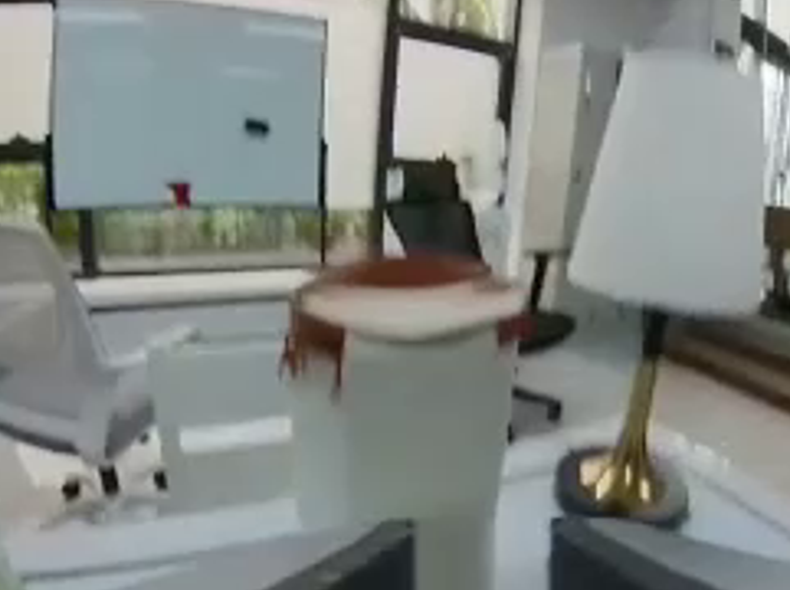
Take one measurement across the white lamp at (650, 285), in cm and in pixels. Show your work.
Actual size: about 14.1 cm
Edge pixels: (571, 281), (761, 291)
Size in pixels = sqrt((761 - 571)^2 + (291 - 281)^2) = 190 px
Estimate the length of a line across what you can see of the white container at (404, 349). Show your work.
Actual size: about 10.8 cm
Edge pixels: (294, 444), (499, 469)
Size in pixels = sqrt((499 - 294)^2 + (469 - 444)^2) = 207 px
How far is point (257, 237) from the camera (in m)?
2.764
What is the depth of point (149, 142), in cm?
186.0
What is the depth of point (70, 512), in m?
1.233
